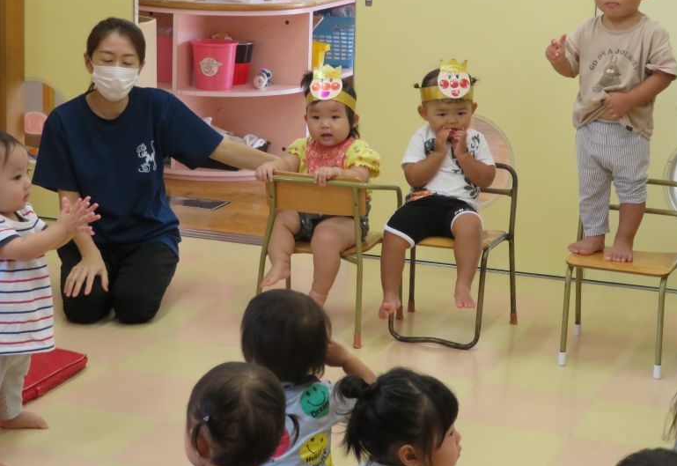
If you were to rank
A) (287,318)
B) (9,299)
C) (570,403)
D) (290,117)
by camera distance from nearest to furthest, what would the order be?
(287,318) < (9,299) < (570,403) < (290,117)

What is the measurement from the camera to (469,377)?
12.7 ft

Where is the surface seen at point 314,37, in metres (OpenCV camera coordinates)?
(-0.16, -1.31, 7.86)

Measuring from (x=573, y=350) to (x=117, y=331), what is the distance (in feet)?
5.33

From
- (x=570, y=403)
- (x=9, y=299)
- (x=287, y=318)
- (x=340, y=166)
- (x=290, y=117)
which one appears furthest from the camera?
(x=290, y=117)

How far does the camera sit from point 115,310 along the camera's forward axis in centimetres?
435

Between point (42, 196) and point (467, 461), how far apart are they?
3.15m

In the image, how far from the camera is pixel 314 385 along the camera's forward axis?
2.44 metres

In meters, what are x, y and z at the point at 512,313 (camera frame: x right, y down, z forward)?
(0.66, 0.30, 4.44)

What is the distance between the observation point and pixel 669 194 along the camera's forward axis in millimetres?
4723

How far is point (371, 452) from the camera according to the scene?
2.09 metres

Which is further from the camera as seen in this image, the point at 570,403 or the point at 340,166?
the point at 340,166

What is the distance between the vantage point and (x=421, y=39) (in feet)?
16.3

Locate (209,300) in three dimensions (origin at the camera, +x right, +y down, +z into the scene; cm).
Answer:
(-50, 26, 461)

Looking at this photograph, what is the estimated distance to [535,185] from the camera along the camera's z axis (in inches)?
194

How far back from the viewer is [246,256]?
205 inches

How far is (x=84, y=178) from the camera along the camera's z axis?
4378mm

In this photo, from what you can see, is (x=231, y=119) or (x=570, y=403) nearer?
(x=570, y=403)

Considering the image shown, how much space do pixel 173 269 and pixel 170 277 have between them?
0.17ft

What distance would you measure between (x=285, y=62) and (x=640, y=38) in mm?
3213

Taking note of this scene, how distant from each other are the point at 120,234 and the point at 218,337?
2.05 ft

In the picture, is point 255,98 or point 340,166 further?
point 255,98

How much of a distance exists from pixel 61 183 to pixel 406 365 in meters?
1.47
